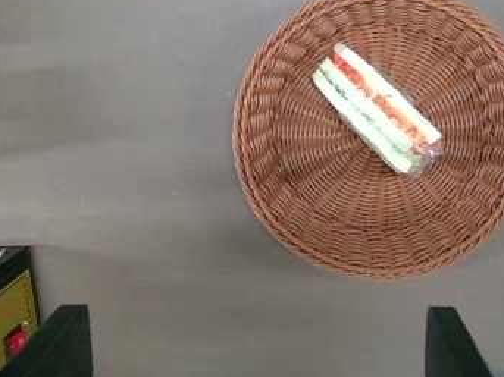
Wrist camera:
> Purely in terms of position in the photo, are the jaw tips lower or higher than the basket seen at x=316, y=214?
The jaw tips are lower in the photo.
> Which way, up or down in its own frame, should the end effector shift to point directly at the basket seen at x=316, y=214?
Move down.
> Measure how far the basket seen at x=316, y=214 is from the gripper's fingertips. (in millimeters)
About 442 millimeters straight-line.
